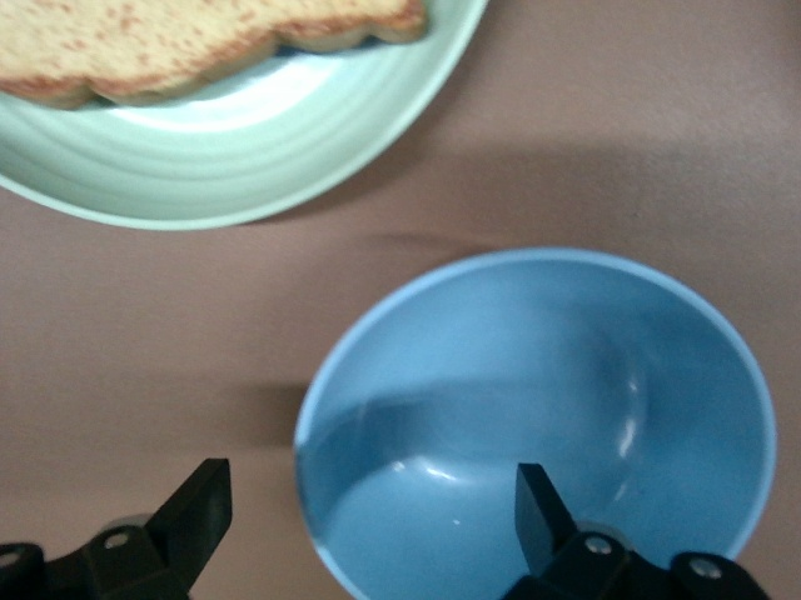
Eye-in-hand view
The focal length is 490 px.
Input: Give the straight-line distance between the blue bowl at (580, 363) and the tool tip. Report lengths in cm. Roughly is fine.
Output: About 9 cm
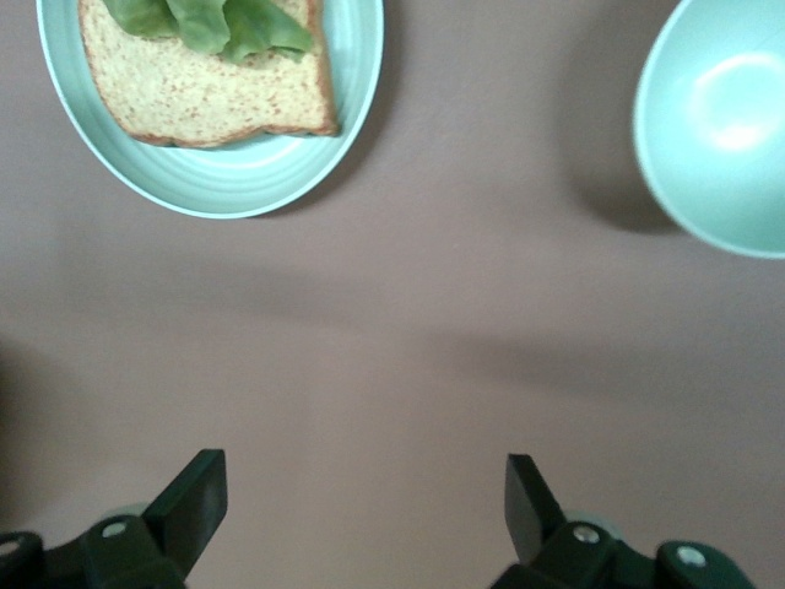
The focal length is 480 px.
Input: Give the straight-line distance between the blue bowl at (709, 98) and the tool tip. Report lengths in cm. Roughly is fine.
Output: About 25 cm
